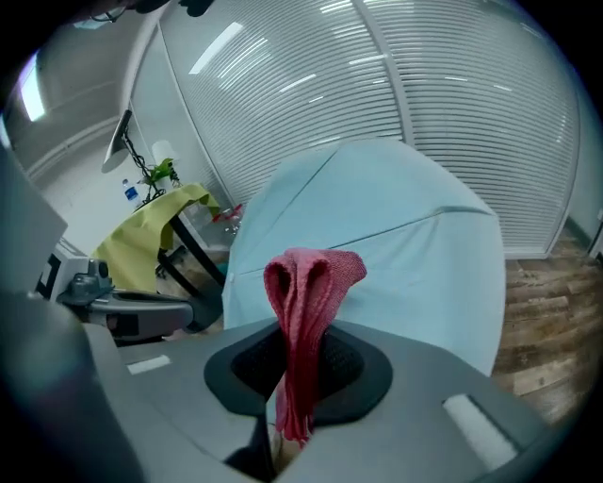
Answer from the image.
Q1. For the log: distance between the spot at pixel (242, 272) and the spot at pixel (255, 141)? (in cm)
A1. Best guess: 71.4 cm.

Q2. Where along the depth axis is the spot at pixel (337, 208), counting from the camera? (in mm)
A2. That's 209 mm.

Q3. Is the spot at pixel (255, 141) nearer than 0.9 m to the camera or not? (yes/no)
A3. yes

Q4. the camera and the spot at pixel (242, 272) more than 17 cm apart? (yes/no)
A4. yes

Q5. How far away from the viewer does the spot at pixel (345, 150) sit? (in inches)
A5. 9.7 in.

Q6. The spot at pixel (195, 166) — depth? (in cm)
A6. About 89.4 cm from the camera.

